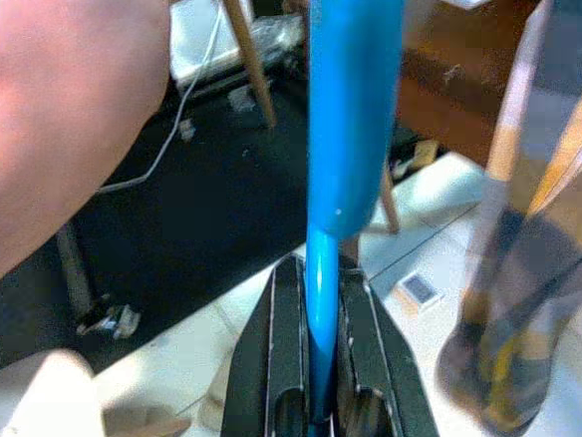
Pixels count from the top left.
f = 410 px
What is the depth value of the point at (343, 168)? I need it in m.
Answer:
roughly 0.067 m
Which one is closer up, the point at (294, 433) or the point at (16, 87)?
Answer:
the point at (294, 433)
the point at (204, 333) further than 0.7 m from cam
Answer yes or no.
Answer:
yes
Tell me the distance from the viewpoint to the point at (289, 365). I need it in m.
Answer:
roughly 0.070 m
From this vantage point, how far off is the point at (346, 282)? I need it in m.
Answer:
roughly 0.085 m
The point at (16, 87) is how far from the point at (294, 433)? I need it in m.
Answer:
roughly 0.229 m
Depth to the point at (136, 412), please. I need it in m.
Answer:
roughly 0.889 m
